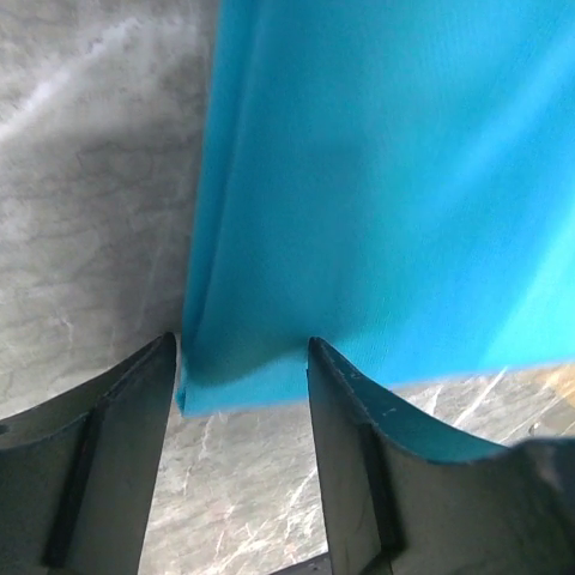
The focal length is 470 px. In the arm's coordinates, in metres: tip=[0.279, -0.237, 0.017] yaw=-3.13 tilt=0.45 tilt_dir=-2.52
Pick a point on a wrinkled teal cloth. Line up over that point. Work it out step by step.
Wrinkled teal cloth: at (419, 197)
Spot straight below the gripper: (238, 346)
Error right in the picture ≈ 0.058 m
Error up in the picture ≈ 0.042 m
Picture right, in the arm's axes = (cos(yaw), sin(yaw)) = (cos(-3.13), sin(-3.13)) = (-1.000, -0.012)
Picture up, in the arm's axes = (-sin(yaw), cos(yaw)) = (0.012, -1.000)
Move = error right × picture right + error up × picture up = 0.058 × (-1.000, -0.012) + 0.042 × (0.012, -1.000) = (-0.057, -0.043) m
Goal = tip + move = (0.279, -0.237) + (-0.057, -0.043) = (0.222, -0.280) m
Length of the move = √((-0.057)² + (-0.043)²) = 0.071 m
Lined up to begin with (within 0.02 m)? 0.071 ≥ 0.02, so no
